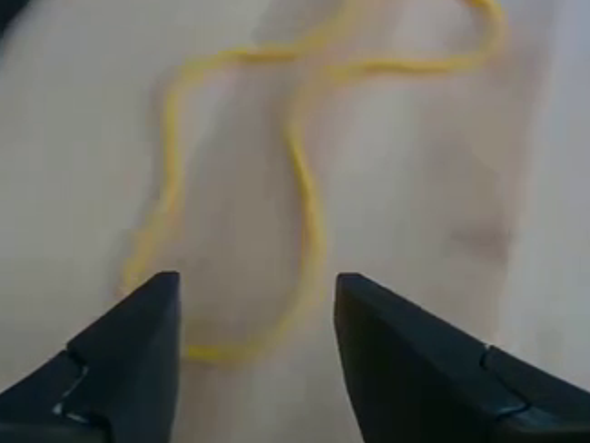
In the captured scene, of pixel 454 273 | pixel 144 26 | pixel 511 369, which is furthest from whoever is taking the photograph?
pixel 144 26

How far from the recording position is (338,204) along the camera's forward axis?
0.143 m

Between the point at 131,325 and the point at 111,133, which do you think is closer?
the point at 131,325

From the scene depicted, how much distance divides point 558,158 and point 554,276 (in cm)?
3.3

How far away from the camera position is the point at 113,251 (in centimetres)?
12.9

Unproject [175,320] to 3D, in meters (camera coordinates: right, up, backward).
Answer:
(-0.019, -0.016, -0.094)

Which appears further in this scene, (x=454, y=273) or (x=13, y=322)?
(x=454, y=273)

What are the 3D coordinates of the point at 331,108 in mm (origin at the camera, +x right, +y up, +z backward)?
(9, 30, -156)

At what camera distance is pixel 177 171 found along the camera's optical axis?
0.141 metres

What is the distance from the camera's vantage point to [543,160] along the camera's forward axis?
0.157 meters

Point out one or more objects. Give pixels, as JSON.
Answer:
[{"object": "yellow rubber band", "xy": [300, 153]}]

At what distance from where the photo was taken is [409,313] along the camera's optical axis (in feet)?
0.303

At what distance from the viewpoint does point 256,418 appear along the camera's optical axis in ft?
0.387

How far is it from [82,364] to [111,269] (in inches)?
2.40

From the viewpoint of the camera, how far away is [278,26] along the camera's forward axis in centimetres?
16.7

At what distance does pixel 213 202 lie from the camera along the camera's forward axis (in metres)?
0.138

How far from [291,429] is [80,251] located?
2.31 inches

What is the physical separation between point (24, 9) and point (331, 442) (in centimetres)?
13.8
